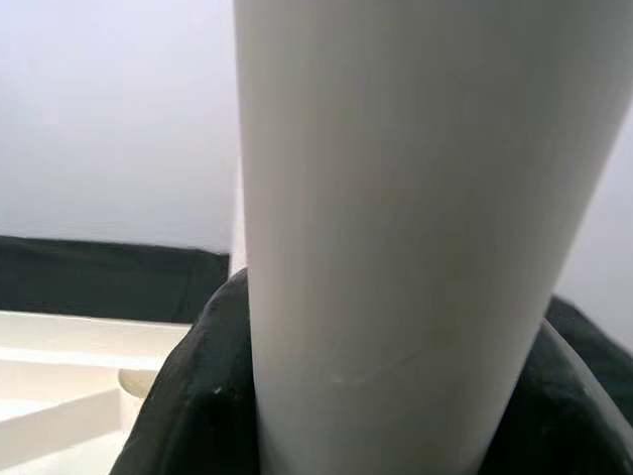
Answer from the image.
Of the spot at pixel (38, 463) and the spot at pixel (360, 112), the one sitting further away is the spot at pixel (38, 463).
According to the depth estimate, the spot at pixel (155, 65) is 0.411 metres from the camera.
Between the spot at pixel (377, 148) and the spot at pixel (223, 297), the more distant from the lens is the spot at pixel (223, 297).
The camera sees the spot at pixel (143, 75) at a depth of 0.413 metres.
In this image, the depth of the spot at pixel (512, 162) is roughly 0.048 metres.
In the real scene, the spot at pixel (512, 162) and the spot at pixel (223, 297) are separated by 0.053 metres, point to point.
